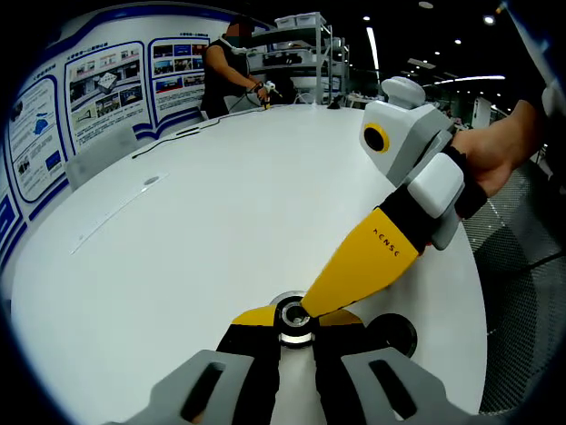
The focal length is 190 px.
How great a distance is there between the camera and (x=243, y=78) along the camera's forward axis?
1.103 metres

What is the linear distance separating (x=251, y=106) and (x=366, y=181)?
5.004 feet

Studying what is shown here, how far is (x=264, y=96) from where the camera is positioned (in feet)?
3.950

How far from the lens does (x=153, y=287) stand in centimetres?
15.4

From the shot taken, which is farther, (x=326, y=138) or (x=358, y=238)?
(x=326, y=138)

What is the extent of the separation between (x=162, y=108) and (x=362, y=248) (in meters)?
2.397

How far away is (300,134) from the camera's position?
21.87 inches

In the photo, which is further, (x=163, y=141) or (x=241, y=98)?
(x=241, y=98)

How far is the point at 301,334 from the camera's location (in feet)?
0.346

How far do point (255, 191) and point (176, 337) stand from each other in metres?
0.224

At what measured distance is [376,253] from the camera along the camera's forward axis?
80mm

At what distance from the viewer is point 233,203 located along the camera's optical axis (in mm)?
264

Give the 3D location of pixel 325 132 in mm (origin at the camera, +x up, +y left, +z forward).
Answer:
(264, -137, 581)

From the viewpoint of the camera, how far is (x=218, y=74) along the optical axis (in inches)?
41.17

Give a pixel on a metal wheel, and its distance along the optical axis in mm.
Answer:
(292, 314), 118 mm

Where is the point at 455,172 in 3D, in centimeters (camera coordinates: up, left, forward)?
(2.1, -8.5, 6.6)

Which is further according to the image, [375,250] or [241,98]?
[241,98]

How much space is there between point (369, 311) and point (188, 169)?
0.425 m
